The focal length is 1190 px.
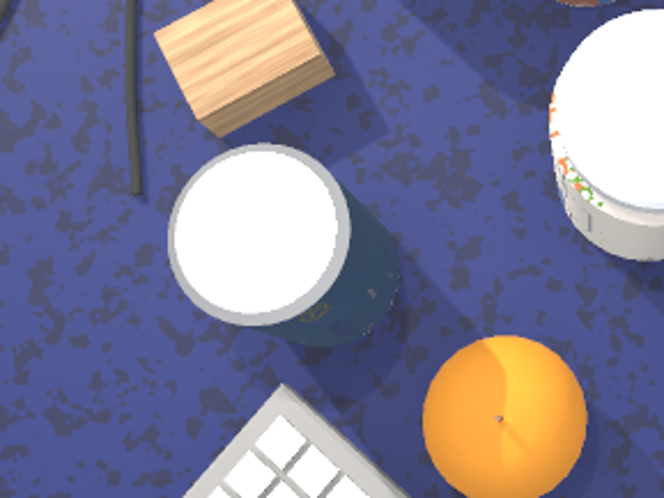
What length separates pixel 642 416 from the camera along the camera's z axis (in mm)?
516

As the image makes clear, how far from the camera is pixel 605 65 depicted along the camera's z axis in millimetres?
421

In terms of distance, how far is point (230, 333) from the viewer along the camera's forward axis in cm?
56.0

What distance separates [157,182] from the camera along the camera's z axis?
57.8 cm

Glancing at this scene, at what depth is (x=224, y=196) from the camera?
0.441m

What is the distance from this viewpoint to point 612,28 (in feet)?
1.384

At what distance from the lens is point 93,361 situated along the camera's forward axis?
572mm

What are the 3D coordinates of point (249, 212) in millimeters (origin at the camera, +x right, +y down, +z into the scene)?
(-28, -14, 438)

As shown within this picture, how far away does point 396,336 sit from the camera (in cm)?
54.4

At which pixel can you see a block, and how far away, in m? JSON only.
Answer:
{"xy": [244, 53], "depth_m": 0.543}
